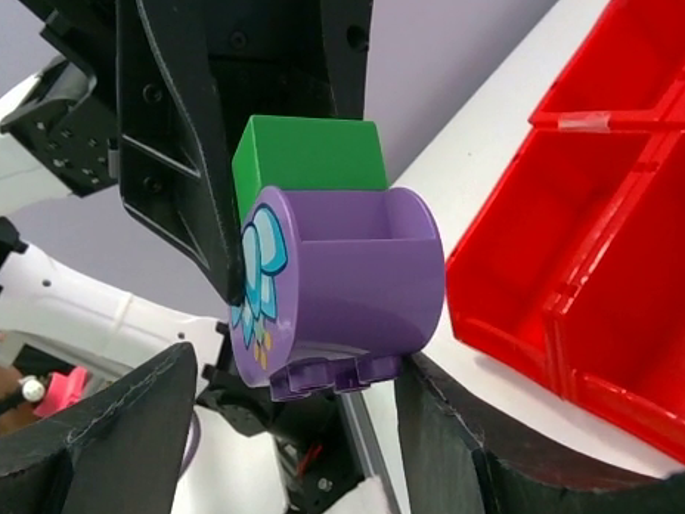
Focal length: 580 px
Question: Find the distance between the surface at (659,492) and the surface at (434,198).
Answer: It's about 64.6cm.

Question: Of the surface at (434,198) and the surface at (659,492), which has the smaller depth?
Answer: The surface at (659,492) is nearer the lens.

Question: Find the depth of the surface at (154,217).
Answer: The surface at (154,217) sits about 18.1cm away.

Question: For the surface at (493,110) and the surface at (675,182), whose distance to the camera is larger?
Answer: The surface at (493,110) lies farther out.

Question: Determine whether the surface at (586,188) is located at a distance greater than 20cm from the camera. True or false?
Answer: True.

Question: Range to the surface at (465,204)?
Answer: The camera is 62.2cm from the surface at (465,204).

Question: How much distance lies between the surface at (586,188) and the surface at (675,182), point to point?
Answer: Around 12.5cm.

